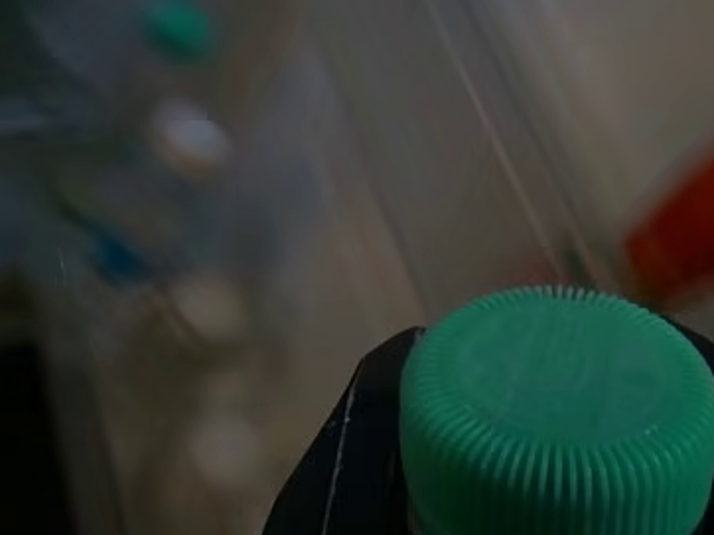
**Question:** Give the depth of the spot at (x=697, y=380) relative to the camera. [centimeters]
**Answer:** 6.8

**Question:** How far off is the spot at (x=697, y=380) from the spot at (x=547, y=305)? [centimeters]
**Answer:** 1.6

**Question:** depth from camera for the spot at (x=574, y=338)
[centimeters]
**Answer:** 7.2

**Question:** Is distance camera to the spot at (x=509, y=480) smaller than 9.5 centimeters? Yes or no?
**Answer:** yes

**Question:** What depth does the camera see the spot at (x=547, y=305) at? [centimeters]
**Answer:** 7.6

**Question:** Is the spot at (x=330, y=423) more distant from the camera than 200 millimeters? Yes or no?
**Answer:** no

